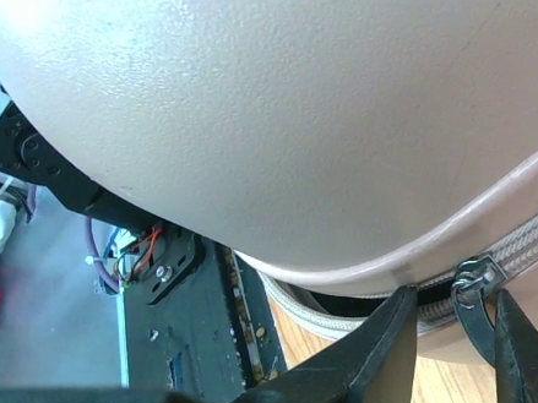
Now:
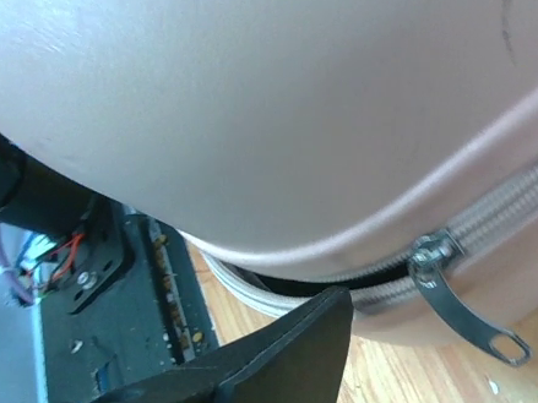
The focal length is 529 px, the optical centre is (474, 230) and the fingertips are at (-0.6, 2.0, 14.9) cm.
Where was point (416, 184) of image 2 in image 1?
[459, 211]
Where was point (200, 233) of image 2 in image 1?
[253, 253]
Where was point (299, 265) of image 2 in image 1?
[348, 283]
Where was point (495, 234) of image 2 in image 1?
out of view
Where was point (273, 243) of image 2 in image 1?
[323, 263]
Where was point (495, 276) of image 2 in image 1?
out of view
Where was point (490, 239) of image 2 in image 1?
[534, 262]
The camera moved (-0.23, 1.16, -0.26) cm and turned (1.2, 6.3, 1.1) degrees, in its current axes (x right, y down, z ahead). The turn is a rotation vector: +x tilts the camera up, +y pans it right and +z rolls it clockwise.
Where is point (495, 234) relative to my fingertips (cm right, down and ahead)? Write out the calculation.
Match in image 1: out of view, so can't triangulate
Depth ≈ 14.3 cm
Right of the camera = (x - centre x) · depth / focal length = (495 - 474) · 14.3 / 529 = 0.6 cm
Down from the camera = (y - centre y) · depth / focal length = (234 - 230) · 14.3 / 529 = 0.1 cm
From the fingertips = (right, down, depth) - fingertips = (0.6, 0.1, 14.3) - (-0.6, 2.0, 14.9) = (1.2, -1.9, -0.6) cm
Between the fingers? maybe
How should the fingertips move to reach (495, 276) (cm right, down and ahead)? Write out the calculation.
Match in image 1: out of view, so can't triangulate
Depth ≈ 16.5 cm
Right of the camera = (x - centre x) · depth / focal length = (495 - 474) · 16.5 / 529 = 0.7 cm
Down from the camera = (y - centre y) · depth / focal length = (276 - 230) · 16.5 / 529 = 1.4 cm
From the fingertips = (right, down, depth) - fingertips = (0.7, 1.4, 16.5) - (-0.6, 2.0, 14.9) = (1.3, -0.6, 1.6) cm
Between the fingers? maybe
